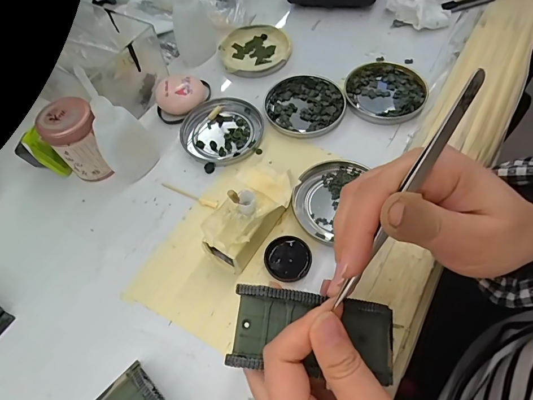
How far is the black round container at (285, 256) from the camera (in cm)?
27.8
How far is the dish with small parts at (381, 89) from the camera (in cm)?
36.2
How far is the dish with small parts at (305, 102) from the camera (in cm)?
35.8
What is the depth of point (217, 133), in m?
0.347
